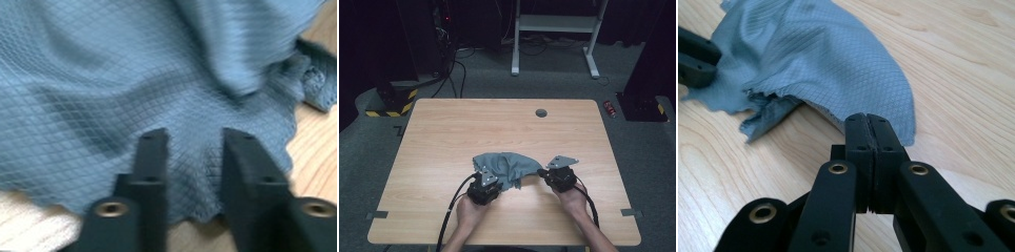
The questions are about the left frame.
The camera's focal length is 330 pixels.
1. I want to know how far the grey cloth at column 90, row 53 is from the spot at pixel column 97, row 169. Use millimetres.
39
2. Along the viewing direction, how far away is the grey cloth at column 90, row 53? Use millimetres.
108
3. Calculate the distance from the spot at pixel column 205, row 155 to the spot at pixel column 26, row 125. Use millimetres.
51
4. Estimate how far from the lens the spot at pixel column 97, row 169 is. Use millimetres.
94
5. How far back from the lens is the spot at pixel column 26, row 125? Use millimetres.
91
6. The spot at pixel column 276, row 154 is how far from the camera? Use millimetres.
103
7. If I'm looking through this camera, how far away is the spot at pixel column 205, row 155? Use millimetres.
98
